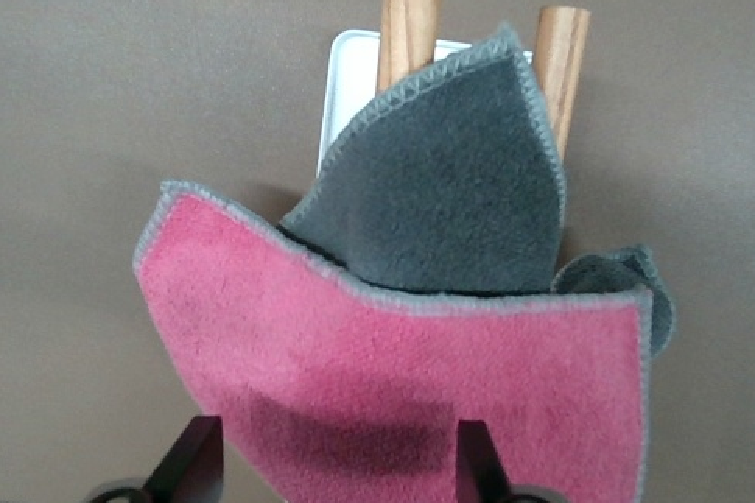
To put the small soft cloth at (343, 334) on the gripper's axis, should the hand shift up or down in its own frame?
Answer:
up
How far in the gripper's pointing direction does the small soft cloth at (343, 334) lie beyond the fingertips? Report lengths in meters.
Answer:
0.007 meters
